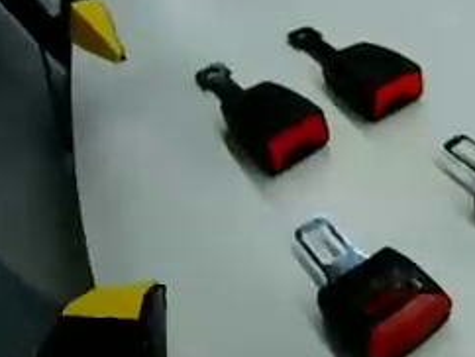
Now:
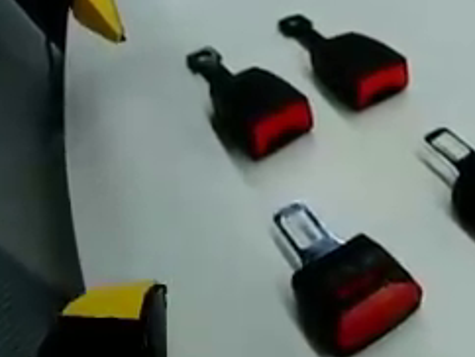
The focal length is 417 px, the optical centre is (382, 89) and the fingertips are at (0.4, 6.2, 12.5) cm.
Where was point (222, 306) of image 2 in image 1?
[245, 326]
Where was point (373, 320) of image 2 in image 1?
[404, 334]
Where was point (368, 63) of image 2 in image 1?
[382, 73]
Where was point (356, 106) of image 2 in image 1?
[371, 117]
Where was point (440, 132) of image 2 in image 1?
[459, 139]
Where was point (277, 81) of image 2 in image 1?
[290, 94]
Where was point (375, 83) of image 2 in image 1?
[391, 92]
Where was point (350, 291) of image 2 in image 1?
[379, 305]
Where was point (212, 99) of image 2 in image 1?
[224, 115]
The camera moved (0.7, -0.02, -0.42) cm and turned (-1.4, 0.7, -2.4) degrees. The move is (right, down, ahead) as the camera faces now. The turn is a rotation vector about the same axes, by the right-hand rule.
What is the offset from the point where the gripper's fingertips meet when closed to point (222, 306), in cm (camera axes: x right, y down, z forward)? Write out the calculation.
In image 1: (245, 326)
Lens distortion: too large to triangulate
Depth ≈ 18.8 cm
Right of the camera ≈ -8.5 cm
Down from the camera ≈ 11.6 cm
From the fingertips = (right, down, depth) − fingertips = (-8.5, 11.6, 18.8) − (0.4, 6.2, 12.5) = (-8.9, 5.4, 6.3) cm
Would closing now pinch that exact spot? no
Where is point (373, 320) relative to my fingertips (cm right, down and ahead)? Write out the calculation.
In image 1: (404, 334)
Lens distortion: too large to triangulate
Depth ≈ 16.9 cm
Right of the camera ≈ -0.4 cm
Down from the camera ≈ 10.5 cm
From the fingertips = (right, down, depth) − fingertips = (-0.4, 10.5, 16.9) − (0.4, 6.2, 12.5) = (-0.8, 4.3, 4.4) cm
Would closing now pinch that exact spot? no
